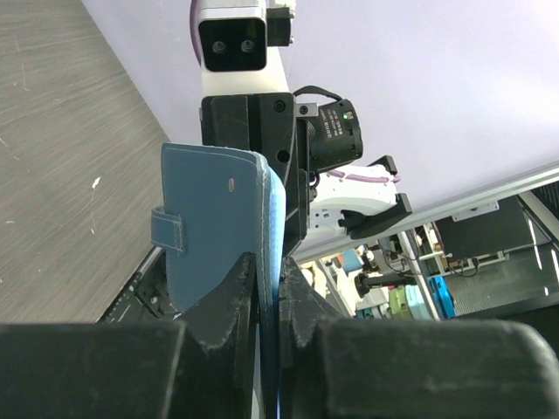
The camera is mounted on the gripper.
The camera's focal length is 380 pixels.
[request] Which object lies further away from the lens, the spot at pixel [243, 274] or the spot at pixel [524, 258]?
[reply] The spot at pixel [524, 258].
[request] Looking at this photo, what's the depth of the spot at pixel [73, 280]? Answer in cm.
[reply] About 51.3 cm.
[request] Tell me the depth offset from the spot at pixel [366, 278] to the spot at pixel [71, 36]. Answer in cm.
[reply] About -90.1 cm.
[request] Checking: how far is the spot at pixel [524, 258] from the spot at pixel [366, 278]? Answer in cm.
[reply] About 426.5 cm.
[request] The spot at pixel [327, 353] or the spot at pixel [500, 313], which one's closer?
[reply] The spot at pixel [327, 353].
